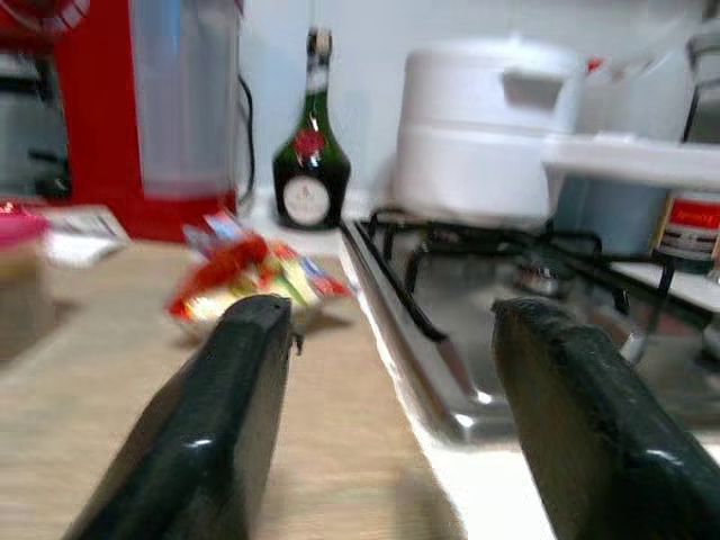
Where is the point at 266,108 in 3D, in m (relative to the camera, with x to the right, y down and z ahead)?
(-0.128, -0.218, 0.627)

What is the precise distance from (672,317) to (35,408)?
40.4 cm

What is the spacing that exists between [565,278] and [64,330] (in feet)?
1.144

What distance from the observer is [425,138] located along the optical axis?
47.1 cm

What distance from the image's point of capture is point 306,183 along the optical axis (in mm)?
553

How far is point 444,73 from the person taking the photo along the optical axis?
0.448 metres

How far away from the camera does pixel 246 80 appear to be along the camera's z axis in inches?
24.13

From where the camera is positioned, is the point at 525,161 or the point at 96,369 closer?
the point at 96,369

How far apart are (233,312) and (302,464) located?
4.35 inches

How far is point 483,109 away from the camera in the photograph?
0.435 m

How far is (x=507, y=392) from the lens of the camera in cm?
9.9

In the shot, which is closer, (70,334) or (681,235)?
(70,334)

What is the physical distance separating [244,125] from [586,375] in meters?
0.623

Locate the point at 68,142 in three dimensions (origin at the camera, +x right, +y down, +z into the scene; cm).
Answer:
(-26.8, -11.4, 41.7)

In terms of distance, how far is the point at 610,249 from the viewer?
0.566 meters

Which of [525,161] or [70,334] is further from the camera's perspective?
[525,161]

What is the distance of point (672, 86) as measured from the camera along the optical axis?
0.503 meters

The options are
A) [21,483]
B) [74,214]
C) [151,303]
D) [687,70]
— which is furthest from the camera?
[687,70]

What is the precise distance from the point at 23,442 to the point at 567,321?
0.196 metres

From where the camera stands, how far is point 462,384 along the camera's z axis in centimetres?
21.9

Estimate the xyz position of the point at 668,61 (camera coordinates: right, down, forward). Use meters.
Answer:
(0.343, -0.226, 0.499)

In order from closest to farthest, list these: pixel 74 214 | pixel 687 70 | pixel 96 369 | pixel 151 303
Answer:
pixel 96 369
pixel 151 303
pixel 74 214
pixel 687 70

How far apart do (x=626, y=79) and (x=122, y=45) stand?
528mm
